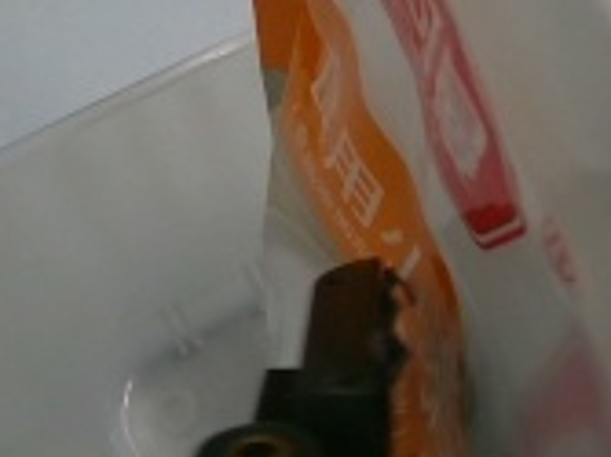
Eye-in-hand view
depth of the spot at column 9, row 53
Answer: It's roughly 11.2 in from the lens.
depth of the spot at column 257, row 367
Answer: It's roughly 8.8 in from the lens.
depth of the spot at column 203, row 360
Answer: It's roughly 8.9 in from the lens.
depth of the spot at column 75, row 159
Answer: It's roughly 6.3 in from the lens.
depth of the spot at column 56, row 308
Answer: It's roughly 7.4 in from the lens.
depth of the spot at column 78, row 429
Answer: It's roughly 8.7 in from the lens.
